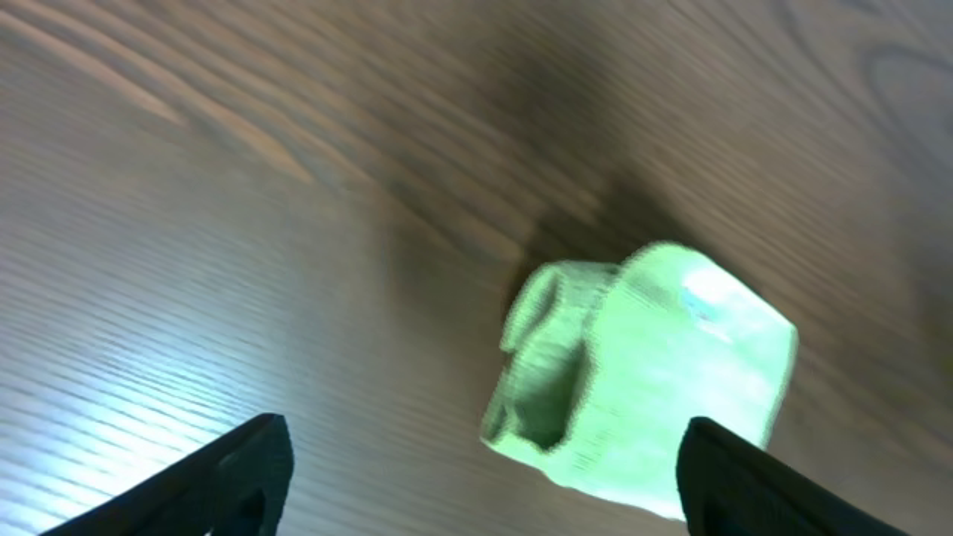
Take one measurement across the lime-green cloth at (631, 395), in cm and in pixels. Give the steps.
Physical size ≈ 12.7 cm
Opposite edges: (600, 495), (680, 246)
Size in pixels = √((680 − 600)² + (495 − 246)²) = 262 px
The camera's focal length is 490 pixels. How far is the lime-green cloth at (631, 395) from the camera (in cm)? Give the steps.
Depth = focal length × physical size / size in pixels = 490 × 12.7 / 262 = 23.8 cm
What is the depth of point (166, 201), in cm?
21.2
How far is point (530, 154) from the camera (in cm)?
26.5
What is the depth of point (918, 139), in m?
0.361
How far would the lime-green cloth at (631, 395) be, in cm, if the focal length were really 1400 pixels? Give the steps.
Depth = focal length × physical size / size in pixels = 1400 × 12.7 / 262 = 67.9 cm
